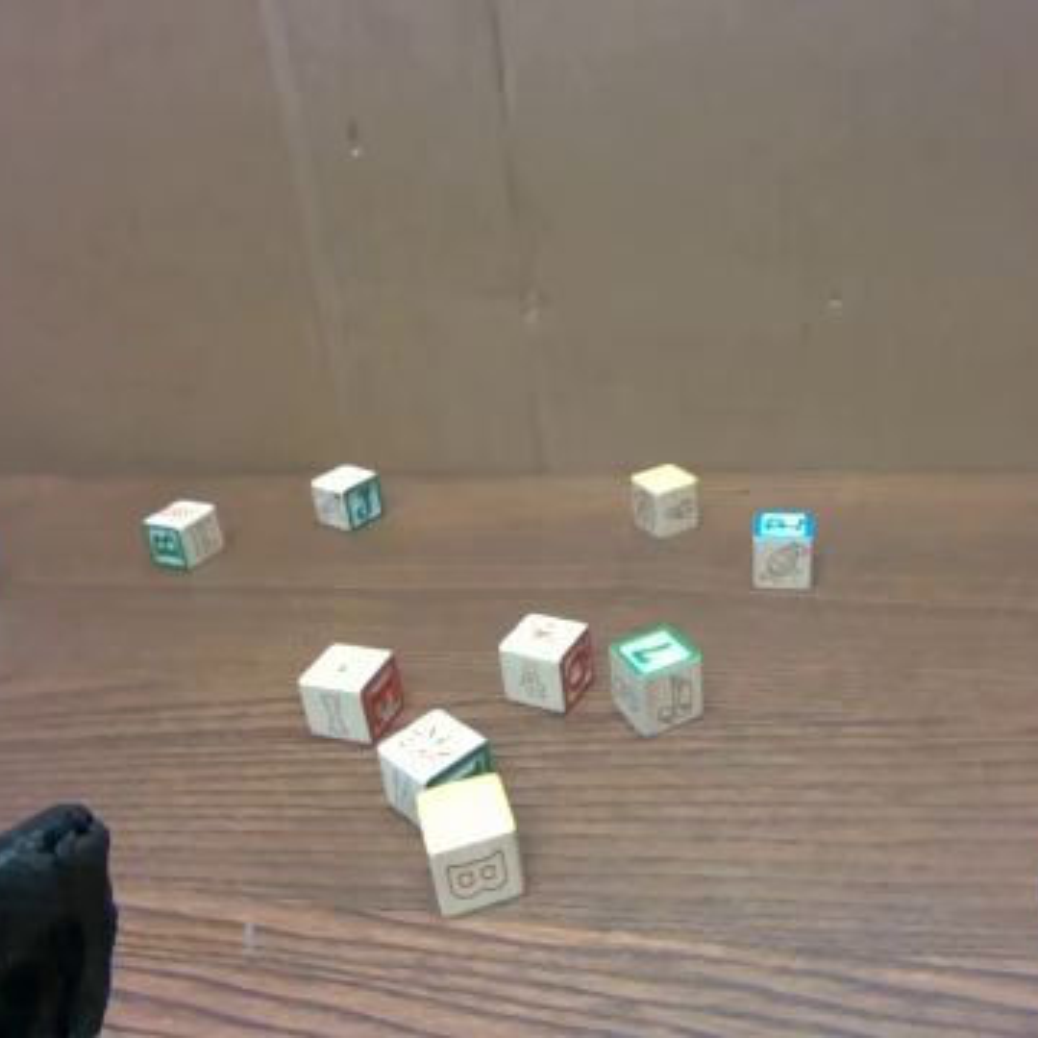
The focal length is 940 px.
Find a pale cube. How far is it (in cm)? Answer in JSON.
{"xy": [468, 820], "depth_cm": 31.3}
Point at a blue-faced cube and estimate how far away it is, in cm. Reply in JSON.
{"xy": [779, 529], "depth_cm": 48.2}
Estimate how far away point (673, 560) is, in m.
0.526
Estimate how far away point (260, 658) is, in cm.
46.6
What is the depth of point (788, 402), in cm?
60.3
